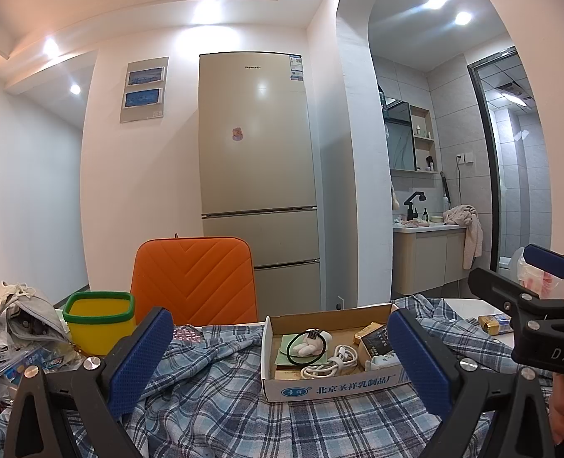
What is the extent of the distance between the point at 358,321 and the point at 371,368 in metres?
0.17

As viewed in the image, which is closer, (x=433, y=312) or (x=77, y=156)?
(x=433, y=312)

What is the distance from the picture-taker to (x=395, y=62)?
181.5cm

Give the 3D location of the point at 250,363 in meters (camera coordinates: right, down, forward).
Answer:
(-0.049, 0.210, 0.358)

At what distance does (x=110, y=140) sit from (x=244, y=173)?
1084 millimetres

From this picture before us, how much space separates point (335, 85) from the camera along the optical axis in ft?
4.45

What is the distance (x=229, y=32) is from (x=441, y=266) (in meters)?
2.27

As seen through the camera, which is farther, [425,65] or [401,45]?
[425,65]

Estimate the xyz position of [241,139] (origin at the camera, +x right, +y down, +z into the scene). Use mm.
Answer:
(-175, -396, 1069)

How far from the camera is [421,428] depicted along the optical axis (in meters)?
0.18

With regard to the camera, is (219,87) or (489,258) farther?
(489,258)

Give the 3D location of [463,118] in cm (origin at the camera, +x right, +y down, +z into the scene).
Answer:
(153.9, -94.4, 160.8)

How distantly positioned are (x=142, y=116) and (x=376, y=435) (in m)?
1.86

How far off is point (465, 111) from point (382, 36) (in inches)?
36.37

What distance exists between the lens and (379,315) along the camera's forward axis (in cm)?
43.7

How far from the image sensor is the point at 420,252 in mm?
1397

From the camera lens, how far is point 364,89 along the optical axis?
1275 millimetres

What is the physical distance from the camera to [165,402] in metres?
0.24

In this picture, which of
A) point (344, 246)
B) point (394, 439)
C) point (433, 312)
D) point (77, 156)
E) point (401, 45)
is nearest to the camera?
point (394, 439)

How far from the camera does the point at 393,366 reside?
258 mm

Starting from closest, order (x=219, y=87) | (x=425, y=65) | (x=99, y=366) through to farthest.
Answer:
(x=99, y=366) < (x=219, y=87) < (x=425, y=65)

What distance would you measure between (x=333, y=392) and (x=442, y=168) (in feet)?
7.58

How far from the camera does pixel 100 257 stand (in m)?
1.39
